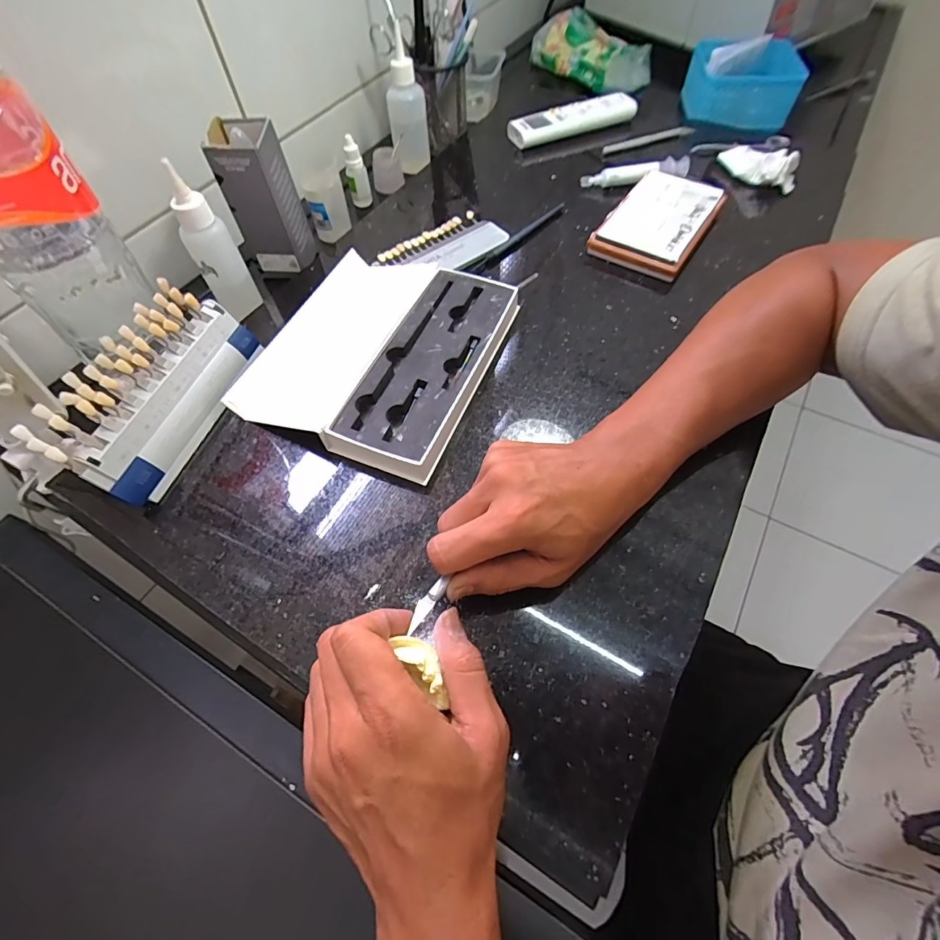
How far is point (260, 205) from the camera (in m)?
0.44
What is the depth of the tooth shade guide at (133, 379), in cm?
35.6
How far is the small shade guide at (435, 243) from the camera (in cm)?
49.2
